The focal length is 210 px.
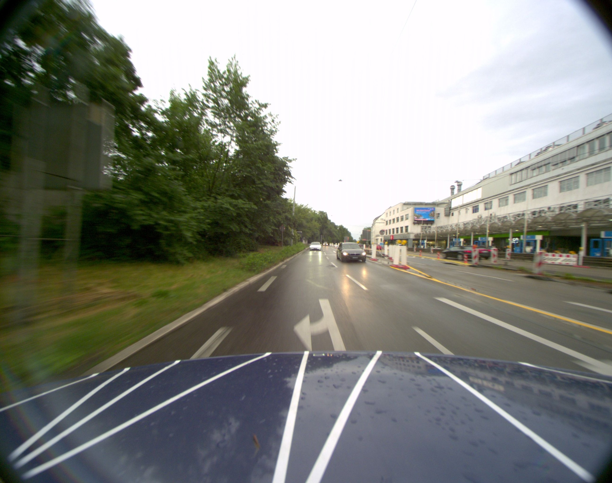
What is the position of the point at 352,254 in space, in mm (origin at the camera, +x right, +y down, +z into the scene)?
(3447, 816, 16222)

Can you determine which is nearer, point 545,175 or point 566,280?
point 566,280

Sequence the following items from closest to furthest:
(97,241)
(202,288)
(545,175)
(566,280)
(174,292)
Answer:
(174,292) → (202,288) → (97,241) → (566,280) → (545,175)

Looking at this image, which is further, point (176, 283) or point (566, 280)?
point (566, 280)

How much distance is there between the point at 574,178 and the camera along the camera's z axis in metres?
32.4

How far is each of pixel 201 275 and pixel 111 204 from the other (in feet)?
11.3

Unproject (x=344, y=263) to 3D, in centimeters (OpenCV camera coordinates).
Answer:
(256, 134, 1485)

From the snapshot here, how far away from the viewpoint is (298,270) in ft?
41.8

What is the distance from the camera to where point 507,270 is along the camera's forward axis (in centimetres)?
1197

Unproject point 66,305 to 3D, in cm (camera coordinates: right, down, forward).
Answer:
(-468, 119, 418)

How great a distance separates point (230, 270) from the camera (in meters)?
9.65

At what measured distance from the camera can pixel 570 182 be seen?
32.9 meters

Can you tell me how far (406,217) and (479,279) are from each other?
6822 cm

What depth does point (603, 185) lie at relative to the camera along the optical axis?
26084 mm

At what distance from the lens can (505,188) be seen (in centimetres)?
4249

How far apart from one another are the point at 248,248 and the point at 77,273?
17016 millimetres

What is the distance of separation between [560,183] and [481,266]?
32988 millimetres

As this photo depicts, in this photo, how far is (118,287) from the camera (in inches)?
205

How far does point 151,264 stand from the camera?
867 cm

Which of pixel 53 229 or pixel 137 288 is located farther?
pixel 53 229

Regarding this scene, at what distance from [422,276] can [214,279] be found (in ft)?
28.0

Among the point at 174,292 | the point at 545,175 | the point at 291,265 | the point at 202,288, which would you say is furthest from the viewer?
the point at 545,175

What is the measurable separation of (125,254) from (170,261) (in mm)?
1372
